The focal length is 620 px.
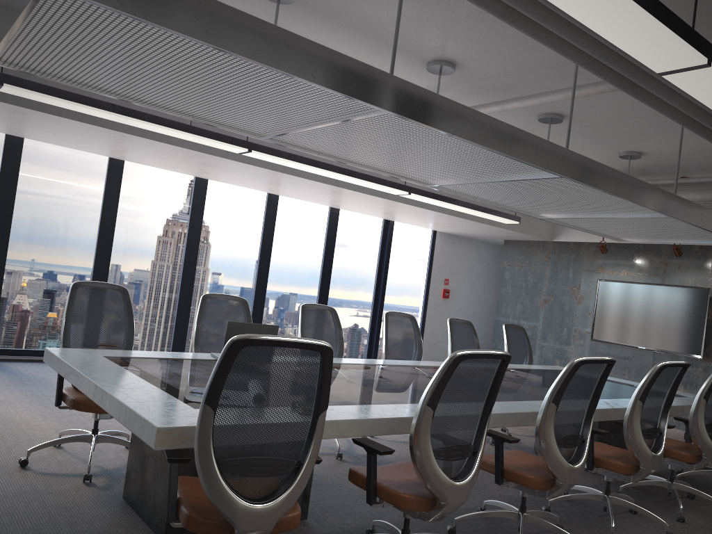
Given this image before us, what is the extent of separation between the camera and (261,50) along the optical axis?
274 cm

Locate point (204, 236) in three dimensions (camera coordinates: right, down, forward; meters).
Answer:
(-2.11, -0.43, 8.56)

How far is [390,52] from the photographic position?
5.17 meters

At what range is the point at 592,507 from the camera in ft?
14.6

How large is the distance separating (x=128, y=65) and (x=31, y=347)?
17.7ft

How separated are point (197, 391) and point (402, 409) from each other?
107cm

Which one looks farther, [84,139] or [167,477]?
[84,139]

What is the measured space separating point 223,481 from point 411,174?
326 centimetres

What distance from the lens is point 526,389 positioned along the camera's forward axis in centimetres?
480

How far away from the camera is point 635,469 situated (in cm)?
402

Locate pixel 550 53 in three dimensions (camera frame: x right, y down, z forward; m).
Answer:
(1.50, -1.65, 4.77)

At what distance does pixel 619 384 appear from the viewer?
19.7 ft

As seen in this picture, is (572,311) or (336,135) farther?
(572,311)

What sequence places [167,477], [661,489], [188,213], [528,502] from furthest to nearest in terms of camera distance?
[188,213] → [661,489] → [528,502] → [167,477]

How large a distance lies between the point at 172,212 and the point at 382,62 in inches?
160

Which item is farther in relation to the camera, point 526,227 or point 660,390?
point 526,227

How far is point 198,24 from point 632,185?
11.8 feet

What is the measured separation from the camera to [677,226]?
578cm

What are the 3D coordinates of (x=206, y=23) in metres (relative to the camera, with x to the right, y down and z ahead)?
(-0.62, -1.01, 2.57)

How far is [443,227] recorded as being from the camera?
1033 centimetres

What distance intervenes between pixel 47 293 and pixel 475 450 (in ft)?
20.3

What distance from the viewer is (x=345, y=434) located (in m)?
2.86

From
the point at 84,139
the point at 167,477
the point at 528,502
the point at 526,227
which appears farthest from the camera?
the point at 526,227
